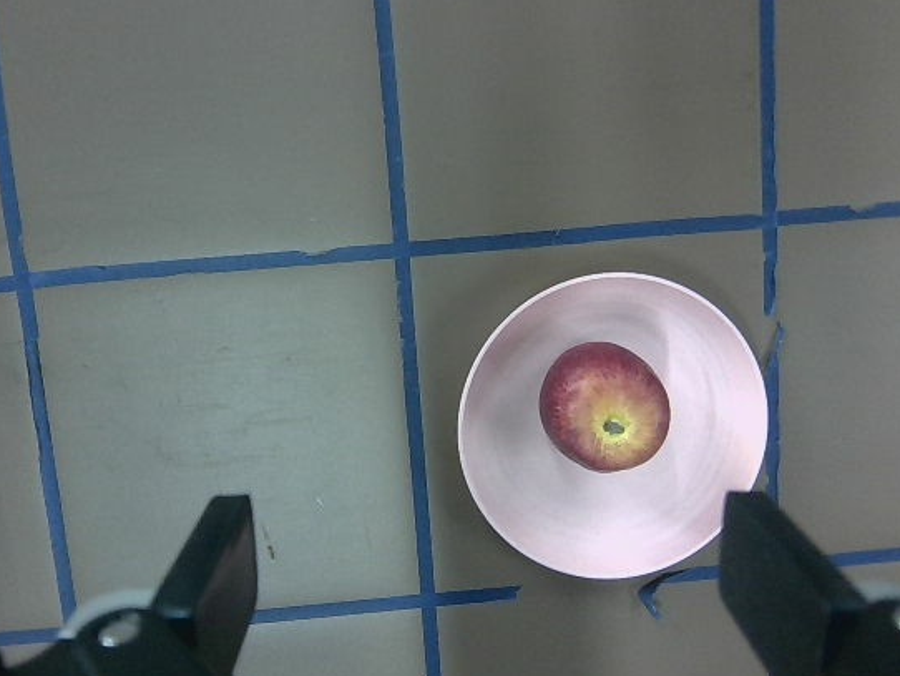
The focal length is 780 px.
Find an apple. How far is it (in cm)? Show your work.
Pixel: (603, 401)
Edges: (540, 406), (670, 406)
Size in the image = 670 − 540 = 130 px
Actual size ≈ 7.3 cm
Distance from the camera = focal length × actual size ÷ size in the image = 780 × 7.3 ÷ 130 = 43.8 cm
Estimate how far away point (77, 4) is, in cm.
46.2
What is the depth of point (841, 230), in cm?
50.3
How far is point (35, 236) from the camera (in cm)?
47.9
